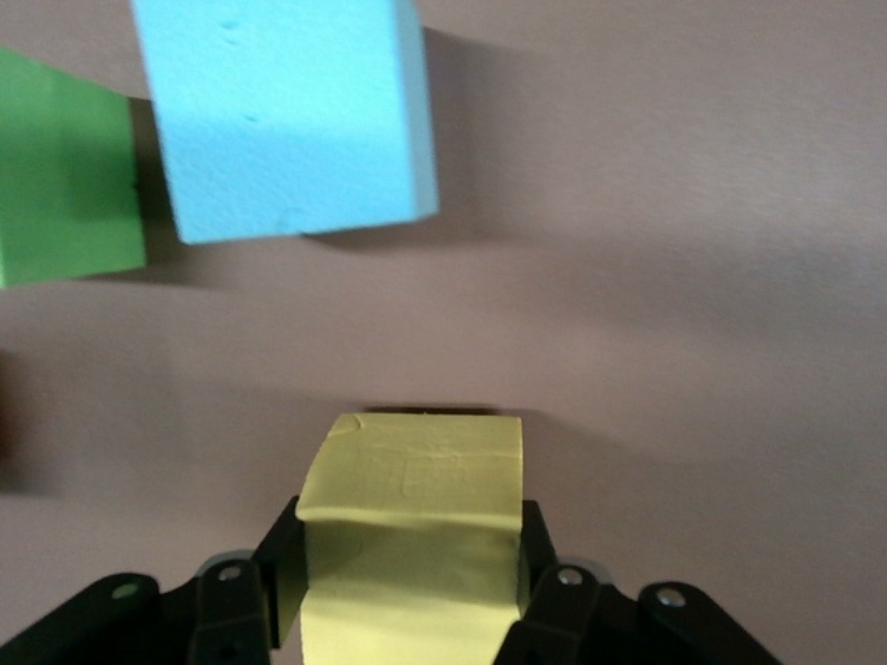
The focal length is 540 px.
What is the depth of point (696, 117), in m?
0.169
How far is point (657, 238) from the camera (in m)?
0.180
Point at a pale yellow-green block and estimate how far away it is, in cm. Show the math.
Location: (410, 499)
Endpoints: (306, 539), (519, 539)
Apparent span = 519 - 306 = 213 px
True span: about 5.6 cm
Distance = focal length * true span / apparent span = 540 * 5.6 / 213 = 14.2 cm
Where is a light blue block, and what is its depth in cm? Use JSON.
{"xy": [294, 114], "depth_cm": 12.1}
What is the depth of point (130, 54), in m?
0.181
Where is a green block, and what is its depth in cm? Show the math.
Location: (69, 200)
Endpoints: (72, 76), (72, 276)
Apparent span = 276 - 76 = 200 px
True span: about 5.9 cm
Distance = focal length * true span / apparent span = 540 * 5.9 / 200 = 15.9 cm
